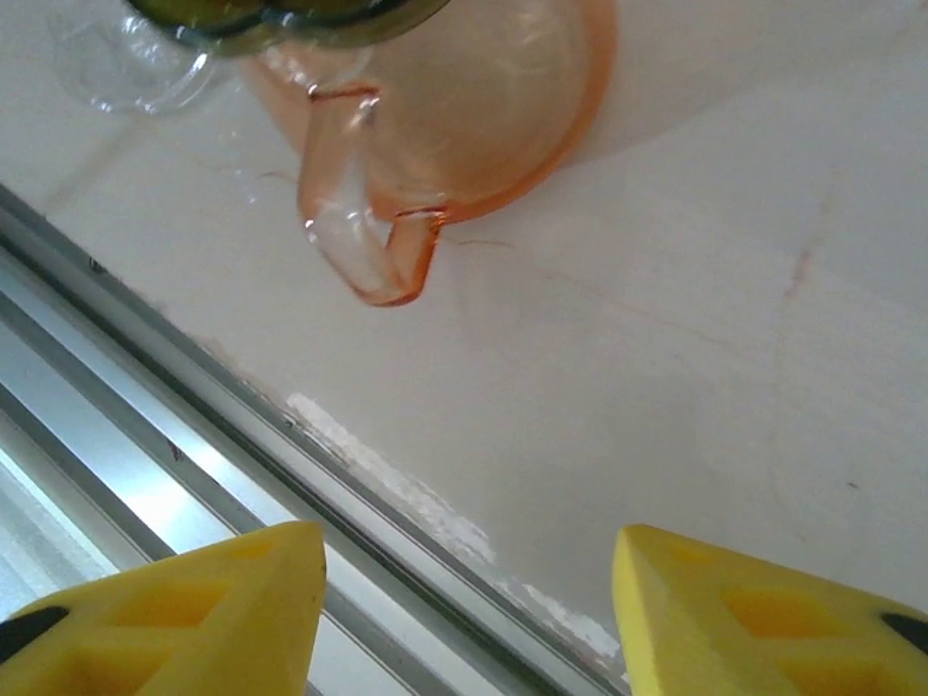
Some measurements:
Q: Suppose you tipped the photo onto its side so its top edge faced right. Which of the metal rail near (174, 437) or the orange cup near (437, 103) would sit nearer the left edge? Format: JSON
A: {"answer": "the metal rail"}
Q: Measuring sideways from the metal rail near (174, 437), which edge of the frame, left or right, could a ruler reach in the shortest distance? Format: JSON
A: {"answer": "left"}
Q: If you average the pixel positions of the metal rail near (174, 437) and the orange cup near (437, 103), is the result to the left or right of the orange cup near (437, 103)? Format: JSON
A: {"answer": "left"}
